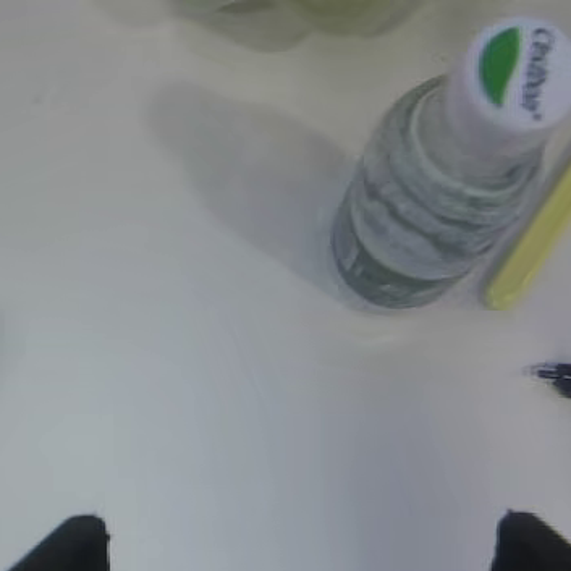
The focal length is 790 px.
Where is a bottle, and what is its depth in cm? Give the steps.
Location: (450, 169)
Edges: (380, 122), (532, 198)
Span in the image = sqrt((532 - 380)**2 + (198 - 122)**2) = 170 px
Actual span ~ 5.4 cm
Depth = focal length * actual span / span in the image = 790 * 5.4 / 170 = 25.1 cm
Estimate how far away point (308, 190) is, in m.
0.38
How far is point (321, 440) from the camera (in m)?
0.36
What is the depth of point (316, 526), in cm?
35.6
